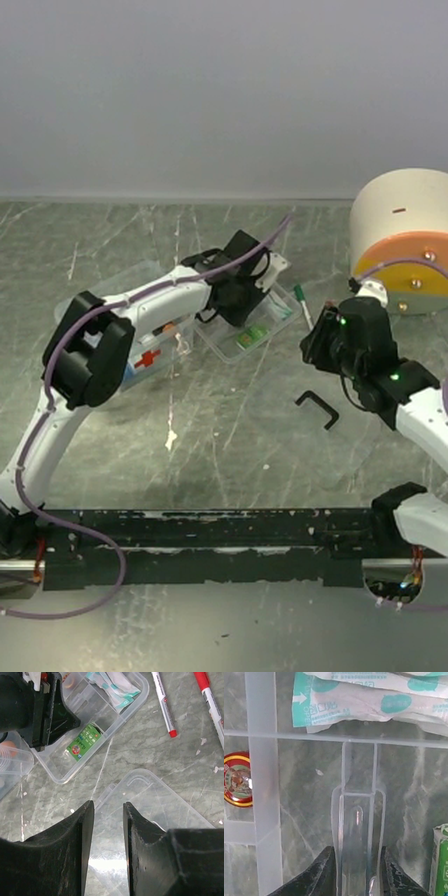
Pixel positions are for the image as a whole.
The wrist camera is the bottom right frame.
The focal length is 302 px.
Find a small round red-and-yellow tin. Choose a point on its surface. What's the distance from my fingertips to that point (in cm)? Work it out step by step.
Where the fingertips would meet: pixel (375, 856), depth ≈ 14.9 cm
Small round red-and-yellow tin: pixel (233, 779), depth ≈ 14.1 cm
Ahead = object depth - fingertip depth = 14.1 - 14.9 = -0.8 cm
Right of the fingertips ≈ -6.7 cm
Down from the fingertips ≈ -3.7 cm
Straight-line distance = √(ahead² + right² + down²) = √((-0.8)² + (-6.7)² + (-3.7)²) = 7.7 cm
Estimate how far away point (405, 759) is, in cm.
14.1
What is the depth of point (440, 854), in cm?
13.3
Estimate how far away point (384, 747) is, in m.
0.14
